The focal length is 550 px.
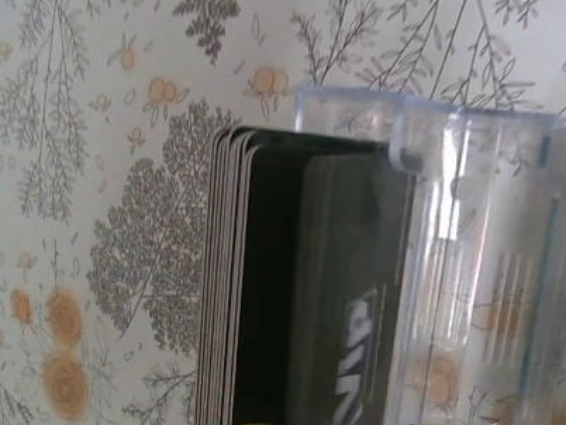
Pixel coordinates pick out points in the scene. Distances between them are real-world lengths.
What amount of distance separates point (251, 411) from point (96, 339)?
0.750 feet

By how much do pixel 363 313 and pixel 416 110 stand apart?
10.5 centimetres

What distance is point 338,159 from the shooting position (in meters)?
0.099

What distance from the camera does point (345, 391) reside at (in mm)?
111

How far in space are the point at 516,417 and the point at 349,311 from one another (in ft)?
0.382

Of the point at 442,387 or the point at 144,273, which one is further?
the point at 144,273

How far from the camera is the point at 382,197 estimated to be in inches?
4.48

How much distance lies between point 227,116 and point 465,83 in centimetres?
10.4

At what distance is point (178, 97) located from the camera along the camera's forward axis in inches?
10.20

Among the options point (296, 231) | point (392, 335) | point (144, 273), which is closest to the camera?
point (296, 231)

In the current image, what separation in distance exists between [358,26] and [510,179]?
0.266 ft

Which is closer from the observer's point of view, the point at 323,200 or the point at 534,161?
the point at 323,200

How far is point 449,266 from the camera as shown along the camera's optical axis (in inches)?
7.68

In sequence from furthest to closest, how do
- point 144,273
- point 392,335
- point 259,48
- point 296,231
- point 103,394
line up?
point 103,394 > point 144,273 > point 259,48 > point 392,335 > point 296,231

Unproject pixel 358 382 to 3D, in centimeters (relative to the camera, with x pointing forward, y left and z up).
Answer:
(11.5, -1.6, -3.7)

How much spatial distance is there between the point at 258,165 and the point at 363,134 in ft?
0.412

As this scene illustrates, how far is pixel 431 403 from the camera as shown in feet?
0.663

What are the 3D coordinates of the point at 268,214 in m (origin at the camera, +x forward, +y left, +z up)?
(0.094, 0.002, 0.000)

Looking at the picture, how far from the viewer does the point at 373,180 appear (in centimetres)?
11.0

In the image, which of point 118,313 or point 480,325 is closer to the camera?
point 480,325

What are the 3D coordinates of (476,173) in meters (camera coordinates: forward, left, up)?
(0.188, -0.068, 0.014)

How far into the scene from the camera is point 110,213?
0.289 metres

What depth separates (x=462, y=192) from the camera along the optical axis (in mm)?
192
